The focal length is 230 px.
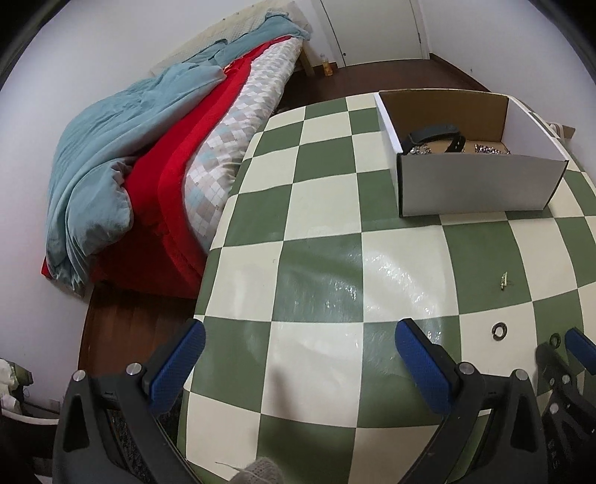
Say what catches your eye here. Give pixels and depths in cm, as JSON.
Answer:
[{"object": "black strap", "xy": [434, 136], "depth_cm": 15.6}, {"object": "bed", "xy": [157, 149], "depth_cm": 40.5}]

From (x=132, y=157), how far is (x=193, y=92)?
26.9cm

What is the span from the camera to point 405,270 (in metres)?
0.164

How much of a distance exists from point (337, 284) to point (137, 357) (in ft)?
3.535

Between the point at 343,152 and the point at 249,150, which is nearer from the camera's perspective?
the point at 343,152

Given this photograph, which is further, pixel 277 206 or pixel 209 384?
pixel 277 206

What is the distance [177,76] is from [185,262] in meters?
0.657

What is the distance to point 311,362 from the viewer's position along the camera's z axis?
0.508ft

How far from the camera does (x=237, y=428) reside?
0.141m

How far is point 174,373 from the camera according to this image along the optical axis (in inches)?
2.76

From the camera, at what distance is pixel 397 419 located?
0.113 meters

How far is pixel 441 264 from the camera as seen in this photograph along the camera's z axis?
155mm

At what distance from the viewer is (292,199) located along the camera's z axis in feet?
0.803

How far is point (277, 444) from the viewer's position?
4.99 inches

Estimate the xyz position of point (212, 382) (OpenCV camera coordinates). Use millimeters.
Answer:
(-77, 116, 168)

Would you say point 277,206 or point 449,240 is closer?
point 449,240

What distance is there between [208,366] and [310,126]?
0.343 metres

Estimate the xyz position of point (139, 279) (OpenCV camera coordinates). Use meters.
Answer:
(-0.462, 0.079, 0.540)
